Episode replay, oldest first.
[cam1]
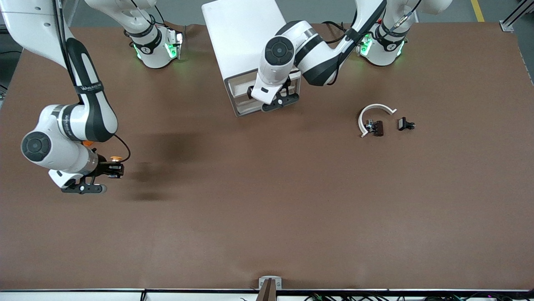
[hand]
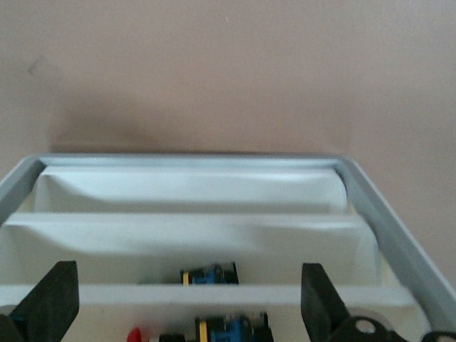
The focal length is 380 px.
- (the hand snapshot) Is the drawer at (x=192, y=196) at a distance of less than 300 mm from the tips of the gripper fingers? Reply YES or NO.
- YES
